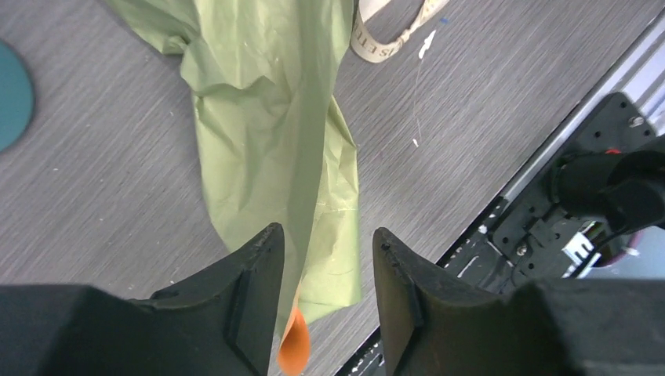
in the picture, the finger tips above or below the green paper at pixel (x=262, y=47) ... below
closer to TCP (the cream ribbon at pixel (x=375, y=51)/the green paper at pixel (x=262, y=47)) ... the green paper
